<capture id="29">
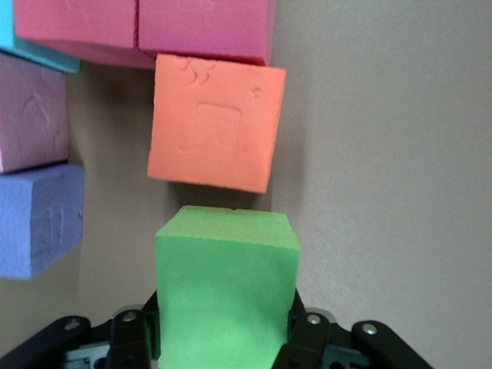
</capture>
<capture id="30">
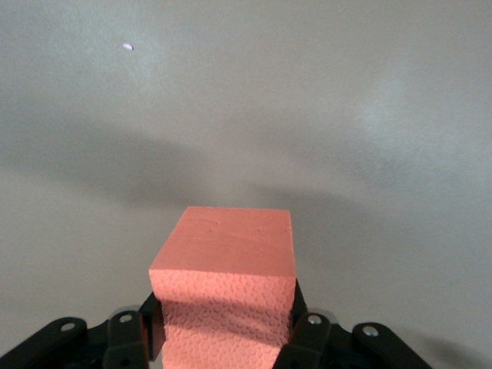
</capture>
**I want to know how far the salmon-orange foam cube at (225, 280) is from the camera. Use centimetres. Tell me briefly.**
About 12.2 cm from the camera.

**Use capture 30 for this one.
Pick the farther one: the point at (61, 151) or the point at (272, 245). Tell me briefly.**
Probably the point at (61, 151).

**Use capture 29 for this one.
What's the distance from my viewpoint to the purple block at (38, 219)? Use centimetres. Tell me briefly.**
Depth: 16.7 cm.

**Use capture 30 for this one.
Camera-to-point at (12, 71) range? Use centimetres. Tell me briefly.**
It's about 26.4 cm away.

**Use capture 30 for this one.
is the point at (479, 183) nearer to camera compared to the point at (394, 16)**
nope

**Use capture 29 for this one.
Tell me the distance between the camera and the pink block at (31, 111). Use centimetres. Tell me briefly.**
Depth: 17.2 cm.

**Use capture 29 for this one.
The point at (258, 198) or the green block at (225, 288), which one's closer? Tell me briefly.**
That's the green block at (225, 288).

